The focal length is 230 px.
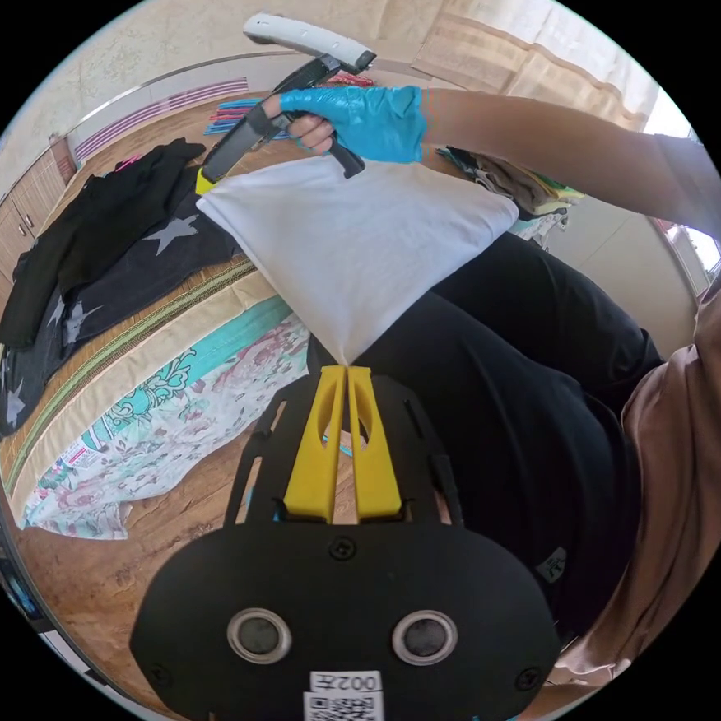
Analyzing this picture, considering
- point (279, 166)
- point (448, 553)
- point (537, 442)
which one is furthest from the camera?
point (279, 166)

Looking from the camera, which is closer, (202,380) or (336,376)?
(336,376)

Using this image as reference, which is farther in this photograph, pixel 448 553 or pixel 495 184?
pixel 495 184

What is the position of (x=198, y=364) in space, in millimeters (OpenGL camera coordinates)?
(-151, -3, -187)

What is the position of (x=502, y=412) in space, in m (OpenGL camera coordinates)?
(0.106, -0.038, -0.154)

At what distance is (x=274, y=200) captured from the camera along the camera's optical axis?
0.234 metres

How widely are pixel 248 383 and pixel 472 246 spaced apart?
0.355 meters

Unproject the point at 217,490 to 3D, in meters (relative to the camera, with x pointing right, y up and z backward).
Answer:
(-0.460, -0.418, -0.601)

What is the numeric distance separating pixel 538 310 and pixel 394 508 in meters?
0.305

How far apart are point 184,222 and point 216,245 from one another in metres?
0.091

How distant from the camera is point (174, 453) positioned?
28.6 cm

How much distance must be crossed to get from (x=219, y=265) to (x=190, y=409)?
17.4 centimetres

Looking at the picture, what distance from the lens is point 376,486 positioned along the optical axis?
6.6 cm

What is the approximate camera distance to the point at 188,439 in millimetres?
291

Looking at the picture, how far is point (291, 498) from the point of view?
0.060 meters

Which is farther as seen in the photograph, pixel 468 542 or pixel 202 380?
pixel 202 380

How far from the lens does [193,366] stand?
0.185 meters

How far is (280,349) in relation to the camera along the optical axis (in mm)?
318

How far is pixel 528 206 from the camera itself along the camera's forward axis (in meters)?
0.386

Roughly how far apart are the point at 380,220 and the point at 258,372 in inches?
10.08

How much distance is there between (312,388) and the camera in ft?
0.336

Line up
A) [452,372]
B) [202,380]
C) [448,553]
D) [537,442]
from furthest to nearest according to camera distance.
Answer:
1. [202,380]
2. [452,372]
3. [537,442]
4. [448,553]

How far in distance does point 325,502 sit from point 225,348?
18.8cm
